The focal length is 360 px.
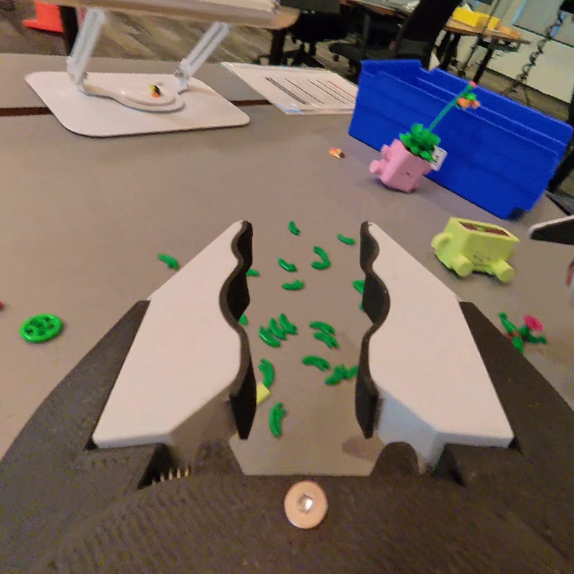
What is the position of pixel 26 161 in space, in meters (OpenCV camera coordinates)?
(-0.226, -0.112, 0.322)

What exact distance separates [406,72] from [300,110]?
201 mm

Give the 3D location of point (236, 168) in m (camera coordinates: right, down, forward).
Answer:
(-0.054, -0.135, 0.396)

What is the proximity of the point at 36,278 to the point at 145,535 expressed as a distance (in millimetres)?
241

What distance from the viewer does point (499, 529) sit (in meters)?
0.048

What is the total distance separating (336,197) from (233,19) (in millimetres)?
219

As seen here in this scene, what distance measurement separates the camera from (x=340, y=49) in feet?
7.209

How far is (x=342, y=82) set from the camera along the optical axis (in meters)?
0.744

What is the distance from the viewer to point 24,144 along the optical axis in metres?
0.340

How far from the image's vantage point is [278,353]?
9.51 inches

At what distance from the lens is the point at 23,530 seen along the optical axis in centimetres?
5.6

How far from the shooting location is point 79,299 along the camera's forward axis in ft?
0.782

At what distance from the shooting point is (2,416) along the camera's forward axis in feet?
0.612

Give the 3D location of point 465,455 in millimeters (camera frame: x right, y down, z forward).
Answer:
(31, 28, 61)

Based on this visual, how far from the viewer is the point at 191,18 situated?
34.5cm

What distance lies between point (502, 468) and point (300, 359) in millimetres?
186

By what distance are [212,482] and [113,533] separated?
0.013 m
